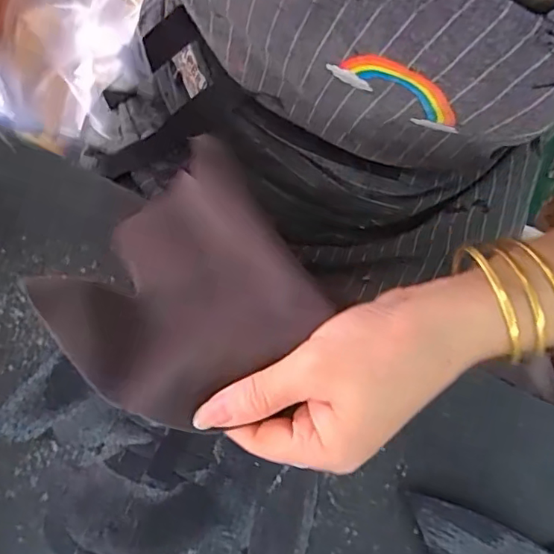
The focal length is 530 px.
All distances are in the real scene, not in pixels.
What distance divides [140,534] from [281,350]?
0.510ft

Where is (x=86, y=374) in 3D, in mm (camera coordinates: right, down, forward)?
(-88, 45, 244)

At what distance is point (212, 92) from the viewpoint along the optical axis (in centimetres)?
38.6

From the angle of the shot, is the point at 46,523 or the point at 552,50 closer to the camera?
the point at 552,50

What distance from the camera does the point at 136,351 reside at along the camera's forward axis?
249 mm

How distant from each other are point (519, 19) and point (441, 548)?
0.906 feet

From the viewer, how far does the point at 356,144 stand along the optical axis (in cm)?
32.8

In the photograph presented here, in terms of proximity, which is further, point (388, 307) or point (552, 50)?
point (388, 307)

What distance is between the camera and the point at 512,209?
0.395 meters

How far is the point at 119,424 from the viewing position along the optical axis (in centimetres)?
31.7

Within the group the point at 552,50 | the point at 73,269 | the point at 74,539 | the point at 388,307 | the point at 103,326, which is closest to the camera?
the point at 552,50

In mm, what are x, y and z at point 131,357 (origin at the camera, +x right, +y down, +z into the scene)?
(-68, 38, 248)

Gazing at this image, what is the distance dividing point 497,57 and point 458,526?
0.251m

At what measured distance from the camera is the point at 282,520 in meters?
0.310

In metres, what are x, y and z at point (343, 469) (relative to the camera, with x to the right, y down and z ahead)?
(0.028, 0.080, 0.218)

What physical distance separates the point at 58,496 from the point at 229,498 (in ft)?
0.329

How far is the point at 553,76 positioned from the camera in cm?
19.2

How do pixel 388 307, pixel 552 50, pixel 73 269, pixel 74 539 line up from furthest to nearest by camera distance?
pixel 73 269, pixel 74 539, pixel 388 307, pixel 552 50

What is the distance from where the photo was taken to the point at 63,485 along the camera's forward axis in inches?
12.25

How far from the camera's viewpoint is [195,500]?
31.1 centimetres

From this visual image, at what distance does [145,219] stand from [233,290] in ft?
0.287

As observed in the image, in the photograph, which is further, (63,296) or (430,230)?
(430,230)
